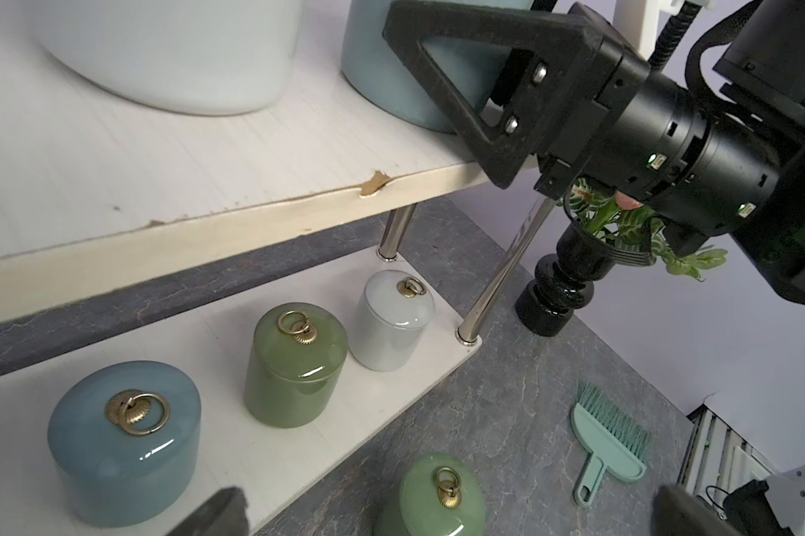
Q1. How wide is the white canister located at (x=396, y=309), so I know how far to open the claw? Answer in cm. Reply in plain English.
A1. It's about 6.6 centimetres across.

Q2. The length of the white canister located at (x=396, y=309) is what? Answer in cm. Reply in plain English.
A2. Around 10.0 centimetres, longest side.

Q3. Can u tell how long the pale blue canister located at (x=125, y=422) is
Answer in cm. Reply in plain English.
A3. I make the pale blue canister located at (x=125, y=422) about 9.8 centimetres.

